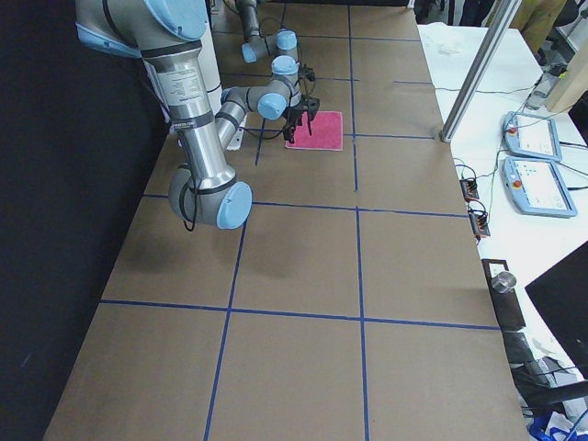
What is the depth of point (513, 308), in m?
1.063
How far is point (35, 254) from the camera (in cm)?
87.4
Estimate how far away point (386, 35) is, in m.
1.950
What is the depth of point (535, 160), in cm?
148.1
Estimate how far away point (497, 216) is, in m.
1.344
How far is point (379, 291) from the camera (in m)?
1.055
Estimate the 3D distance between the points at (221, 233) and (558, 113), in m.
1.756
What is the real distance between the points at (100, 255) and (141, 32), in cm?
86.4
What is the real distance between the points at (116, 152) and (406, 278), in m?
1.104
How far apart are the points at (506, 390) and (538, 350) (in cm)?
25.1
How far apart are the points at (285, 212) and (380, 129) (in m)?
0.613
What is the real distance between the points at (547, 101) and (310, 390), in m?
1.805
